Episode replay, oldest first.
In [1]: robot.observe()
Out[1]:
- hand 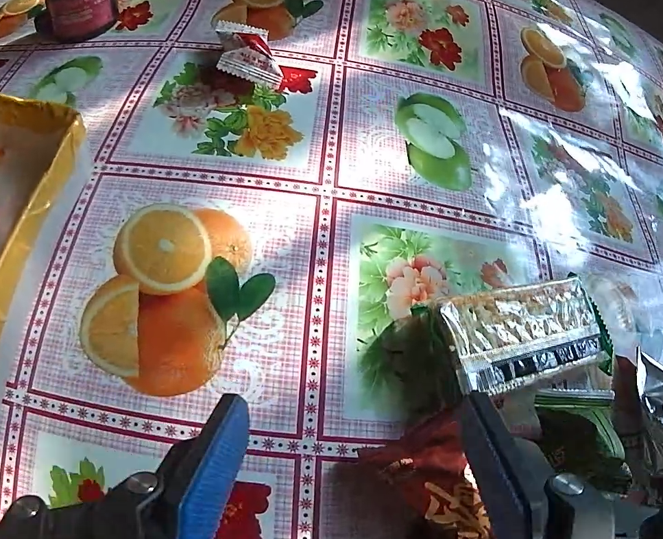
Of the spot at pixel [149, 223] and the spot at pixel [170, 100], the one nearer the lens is the spot at pixel [149, 223].
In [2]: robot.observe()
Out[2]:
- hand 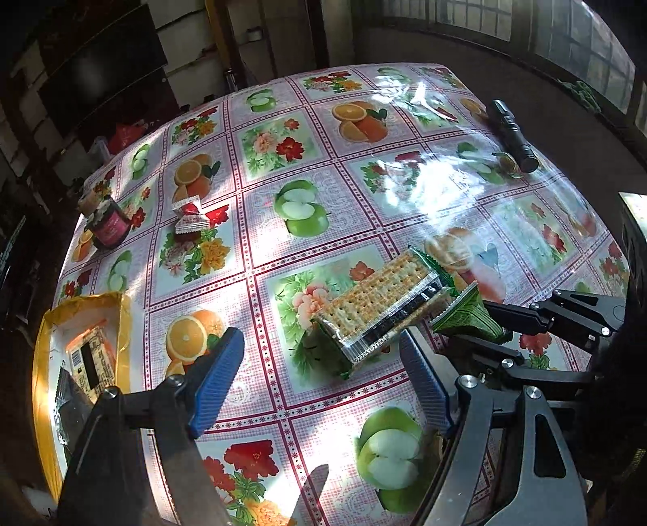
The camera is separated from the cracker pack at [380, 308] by 16.4 cm.
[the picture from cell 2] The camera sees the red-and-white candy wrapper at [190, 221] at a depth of 23.5 cm.
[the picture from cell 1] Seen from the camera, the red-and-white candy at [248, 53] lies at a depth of 22.1 cm.
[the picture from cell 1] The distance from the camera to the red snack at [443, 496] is 12.6 cm.
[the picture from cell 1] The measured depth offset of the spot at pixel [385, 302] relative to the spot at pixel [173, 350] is 2.7 cm.
